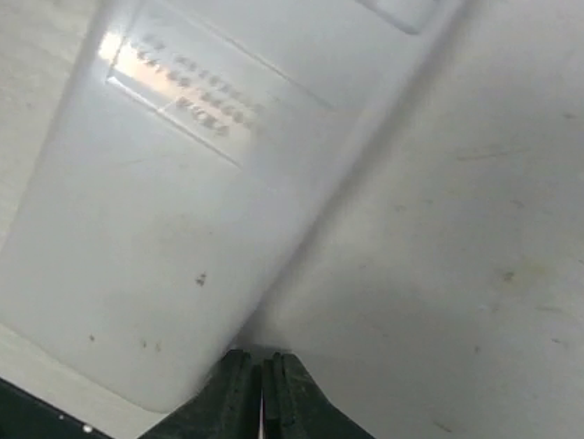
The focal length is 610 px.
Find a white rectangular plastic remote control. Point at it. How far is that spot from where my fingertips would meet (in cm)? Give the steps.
Where the fingertips would meet: pixel (260, 361), depth ~ 14.9 cm
White rectangular plastic remote control: pixel (253, 56), depth ~ 10.5 cm
Ahead = object depth - fingertip depth = 10.5 - 14.9 = -4.4 cm
Right of the fingertips ~ 0.0 cm
Down from the fingertips ~ -5.8 cm
Total distance = sqrt(ahead**2 + right**2 + down**2) = sqrt((-4.4)**2 + 0.0**2 + (-5.8)**2) = 7.3 cm
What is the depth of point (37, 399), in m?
0.17
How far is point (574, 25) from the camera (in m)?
0.11
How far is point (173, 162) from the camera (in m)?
0.12
